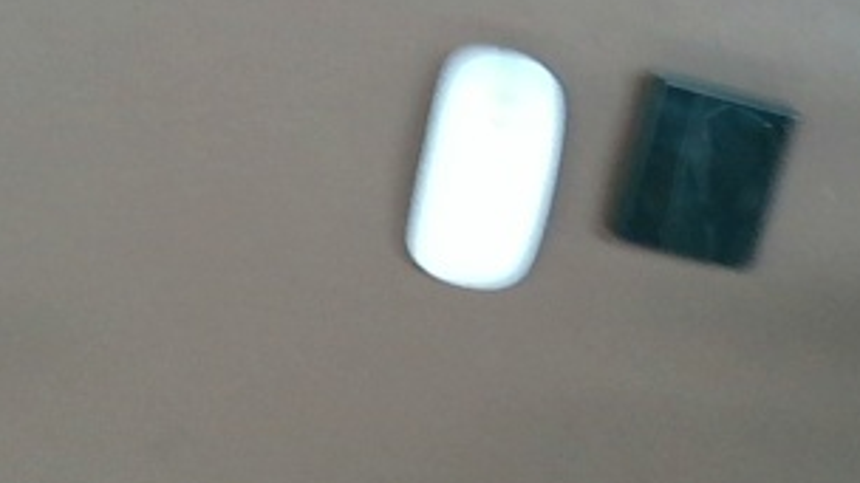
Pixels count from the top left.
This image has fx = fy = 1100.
Were this image turned on its side clockwise, would the phone be shown below or above the mouse?

Below

Which way, rightward or leftward in the camera's view, must the mouse be slid to knock into the phone?

Rightward

